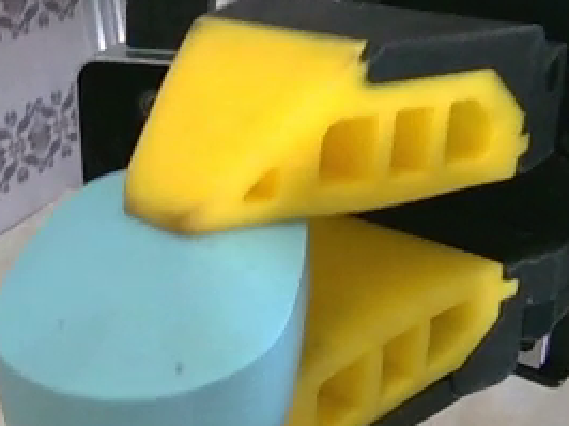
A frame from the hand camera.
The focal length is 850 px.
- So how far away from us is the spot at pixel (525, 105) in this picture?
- 5.6 inches
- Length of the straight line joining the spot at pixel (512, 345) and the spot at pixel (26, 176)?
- 26.8 inches
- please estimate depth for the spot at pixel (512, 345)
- 6.4 inches
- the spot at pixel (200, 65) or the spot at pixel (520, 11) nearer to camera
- the spot at pixel (200, 65)
